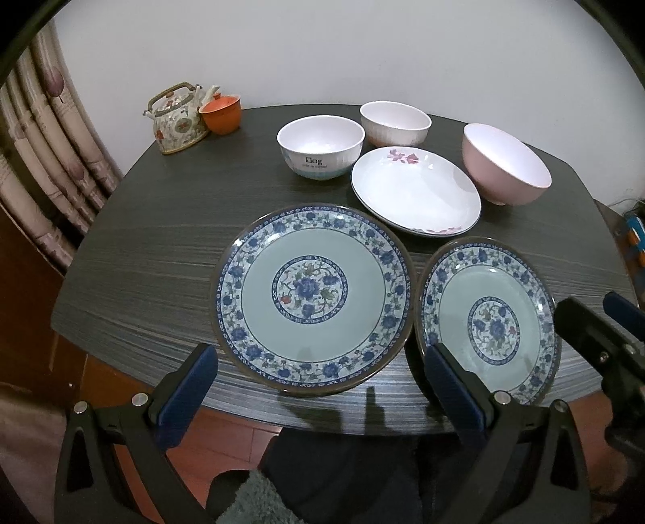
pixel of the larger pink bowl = x=506, y=163
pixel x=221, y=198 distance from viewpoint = 323 millimetres
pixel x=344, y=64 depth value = 385 millimetres
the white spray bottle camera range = not visible
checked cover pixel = can't see any checked cover
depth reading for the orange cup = 373 millimetres
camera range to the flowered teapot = 361 millimetres
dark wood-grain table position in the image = x=152, y=262
